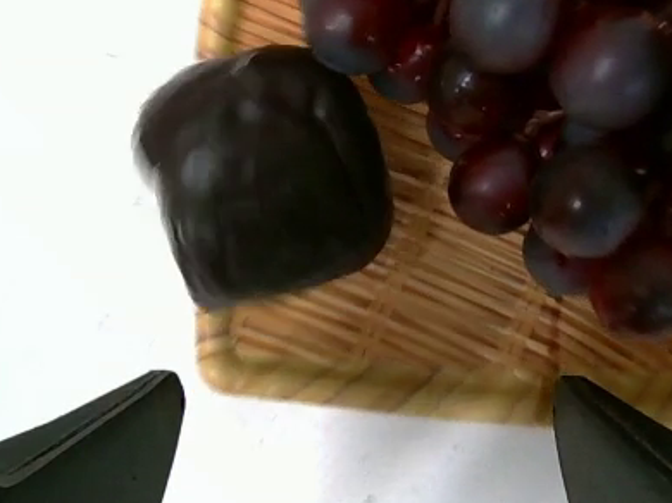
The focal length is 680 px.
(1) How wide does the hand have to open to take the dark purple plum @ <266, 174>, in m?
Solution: 0.048 m.
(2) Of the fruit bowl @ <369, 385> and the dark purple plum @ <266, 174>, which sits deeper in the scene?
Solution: The fruit bowl.
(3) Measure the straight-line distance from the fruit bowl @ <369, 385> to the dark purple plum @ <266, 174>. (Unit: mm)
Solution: 75 mm.
